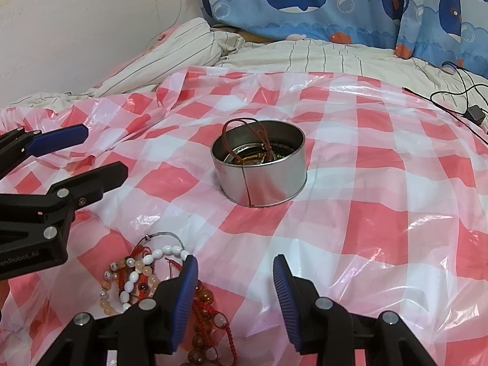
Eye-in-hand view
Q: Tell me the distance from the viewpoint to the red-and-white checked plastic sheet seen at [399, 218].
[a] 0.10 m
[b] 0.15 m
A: [b]
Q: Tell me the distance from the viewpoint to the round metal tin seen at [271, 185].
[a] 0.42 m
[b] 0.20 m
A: [b]
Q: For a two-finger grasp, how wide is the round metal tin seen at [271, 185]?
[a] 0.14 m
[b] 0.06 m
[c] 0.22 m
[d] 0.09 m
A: [d]
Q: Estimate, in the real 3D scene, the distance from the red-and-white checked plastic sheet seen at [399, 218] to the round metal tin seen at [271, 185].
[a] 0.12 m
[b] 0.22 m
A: [a]
